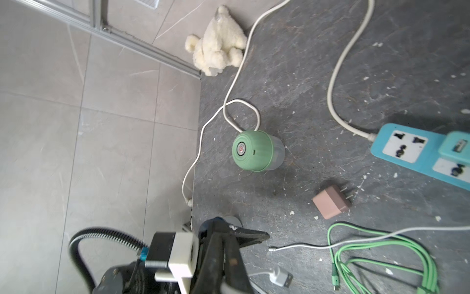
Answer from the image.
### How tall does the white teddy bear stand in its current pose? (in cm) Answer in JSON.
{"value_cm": 12.0}

